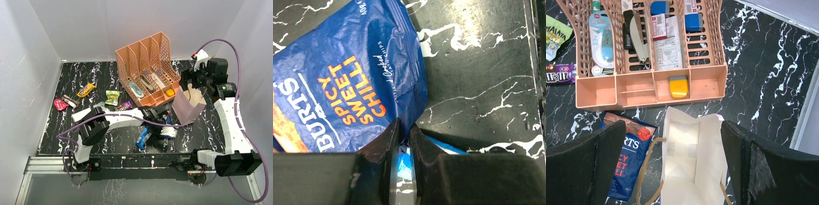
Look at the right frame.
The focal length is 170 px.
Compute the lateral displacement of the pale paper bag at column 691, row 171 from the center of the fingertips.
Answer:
Right 0.03m.
